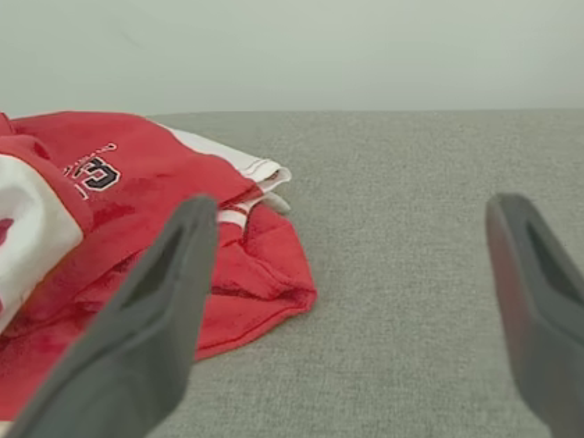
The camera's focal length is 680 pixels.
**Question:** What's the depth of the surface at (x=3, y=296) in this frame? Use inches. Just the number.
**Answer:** 10.4

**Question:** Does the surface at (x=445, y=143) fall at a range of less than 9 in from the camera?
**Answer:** nope

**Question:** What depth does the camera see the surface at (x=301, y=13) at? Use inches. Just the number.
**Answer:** 24.3

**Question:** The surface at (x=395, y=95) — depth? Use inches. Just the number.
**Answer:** 25.3

